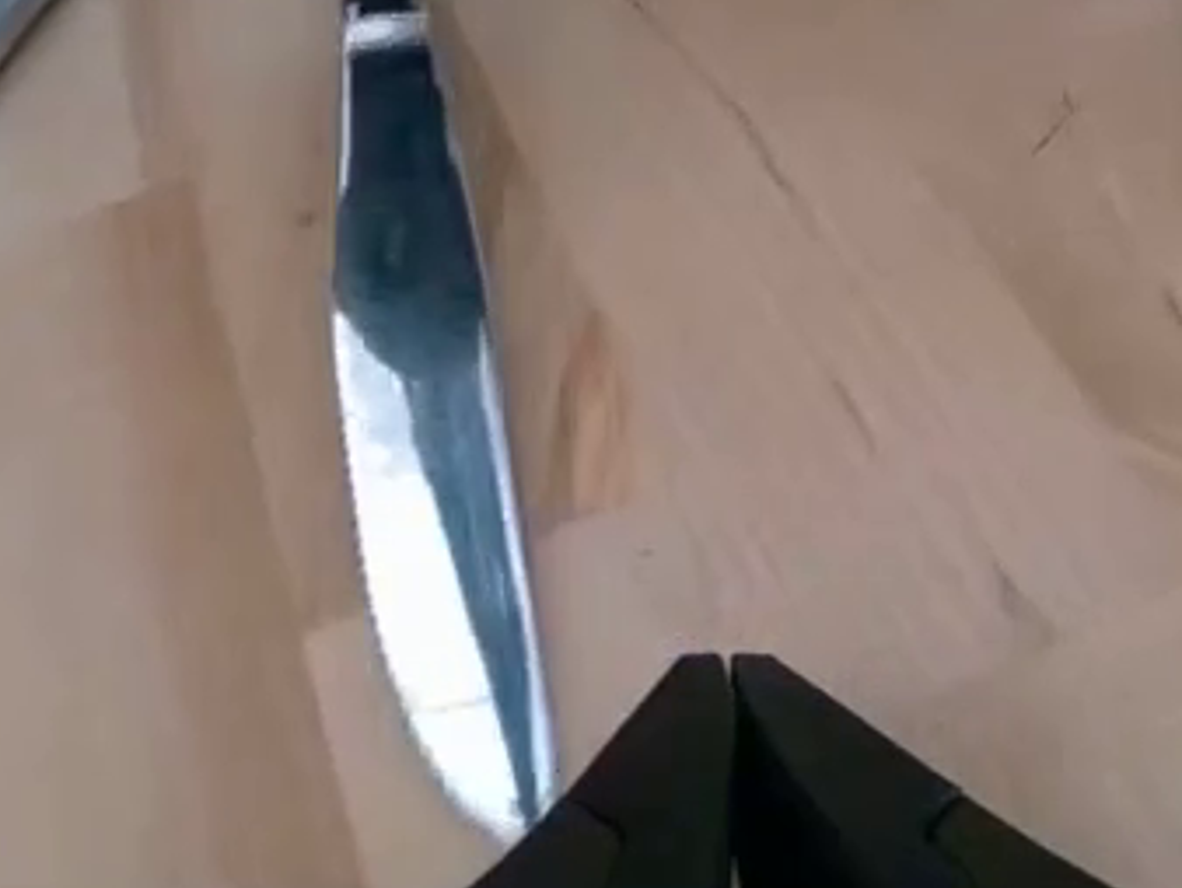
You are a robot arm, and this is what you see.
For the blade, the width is 1.9 centimeters.
